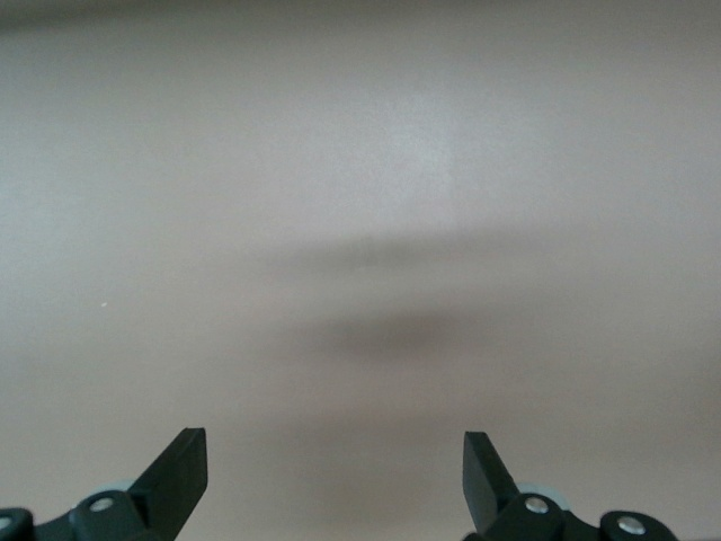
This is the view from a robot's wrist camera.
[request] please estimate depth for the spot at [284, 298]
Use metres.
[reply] 0.448 m
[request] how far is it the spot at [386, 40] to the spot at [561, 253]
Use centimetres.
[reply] 25.7 cm
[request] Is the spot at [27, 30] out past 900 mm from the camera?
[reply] nope
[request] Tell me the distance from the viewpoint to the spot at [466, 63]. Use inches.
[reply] 15.4 in
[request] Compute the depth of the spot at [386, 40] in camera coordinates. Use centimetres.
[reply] 39.5 cm
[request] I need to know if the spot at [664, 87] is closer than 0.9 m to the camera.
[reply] yep
